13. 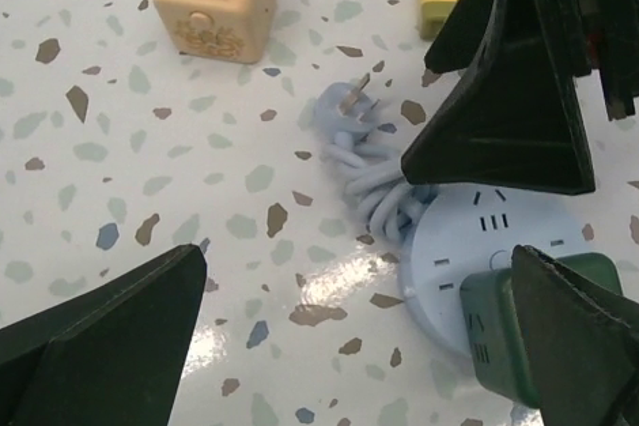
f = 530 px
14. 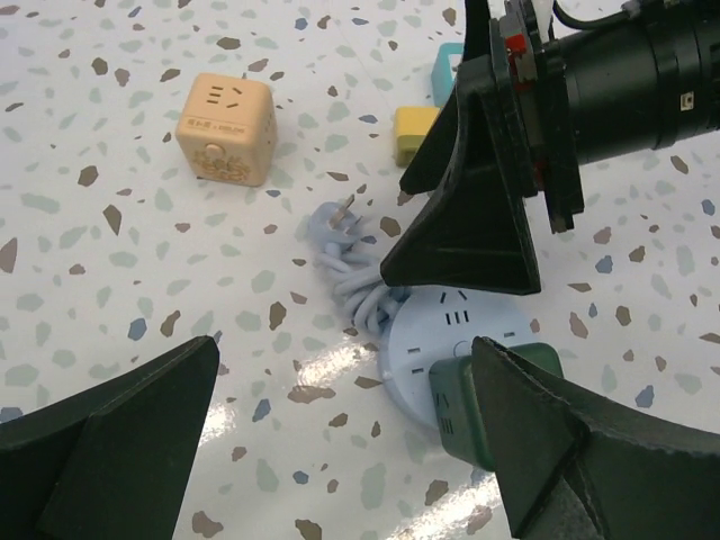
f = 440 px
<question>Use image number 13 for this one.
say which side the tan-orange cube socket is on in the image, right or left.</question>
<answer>left</answer>
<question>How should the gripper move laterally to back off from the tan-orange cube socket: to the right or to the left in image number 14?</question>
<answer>right</answer>
